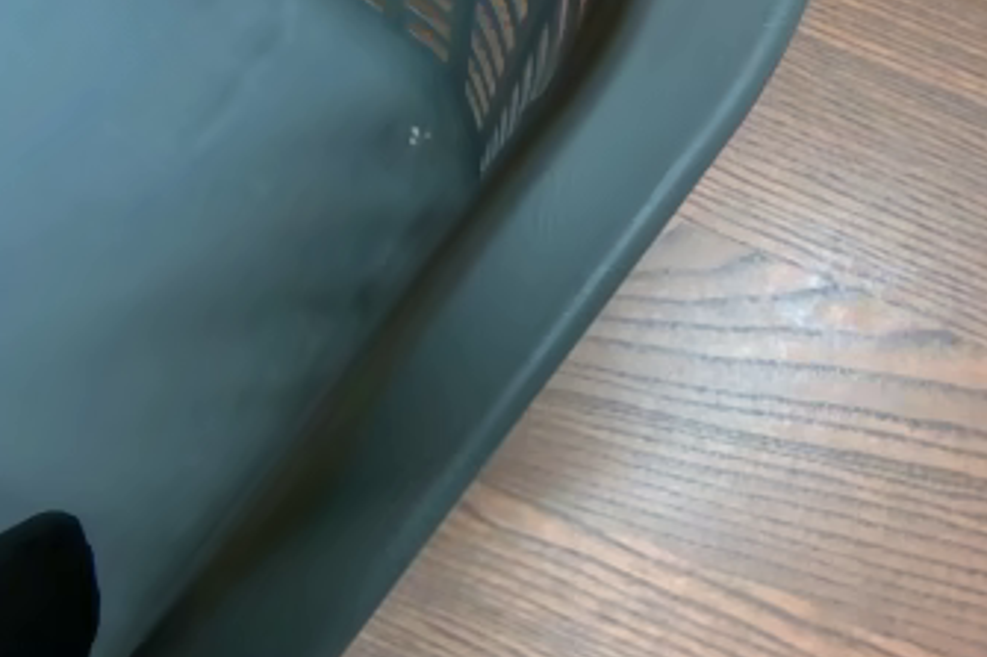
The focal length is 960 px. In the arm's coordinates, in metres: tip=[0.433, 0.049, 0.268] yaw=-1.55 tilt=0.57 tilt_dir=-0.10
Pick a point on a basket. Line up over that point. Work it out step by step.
Basket: pixel (602, 260)
Where the gripper would land: (521, 401)
Offset right in the image ≈ 0.002 m
Offset up in the image ≈ 0.030 m
Image right, in the arm's axes = (cos(yaw), sin(yaw)) = (cos(-1.55), sin(-1.55)) = (0.021, -1.000)
Image up, in the arm's axes = (-sin(yaw), cos(yaw)) = (1.000, 0.021)
Move = offset right × image right + offset up × image up = 0.002 × (0.021, -1.000) + 0.030 × (1.000, 0.021) = (0.030, -0.001) m
New position = tip + move = (0.433, 0.049) + (0.030, -0.001) = (0.463, 0.048) m
Length of the move = √(0.030² + (-0.001)²) = 0.030 m
Already lined up (within 0.02 m)? 0.030 ≥ 0.02, so no
